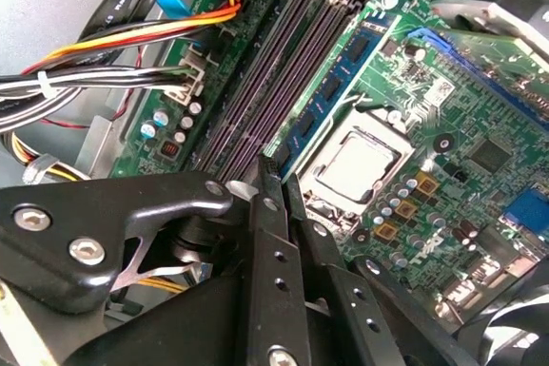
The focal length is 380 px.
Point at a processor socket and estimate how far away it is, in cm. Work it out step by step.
Location: (362, 155)
Endpoints: (324, 199), (387, 125)
Apparent size = √((387 − 324)² + (199 − 125)²) = 97 px
Actual size ≈ 5.4 cm
Depth = focal length × actual size / apparent size = 380 × 5.4 / 97 = 21.2 cm
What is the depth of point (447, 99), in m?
0.201
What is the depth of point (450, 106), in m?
0.203
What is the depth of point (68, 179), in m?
0.197
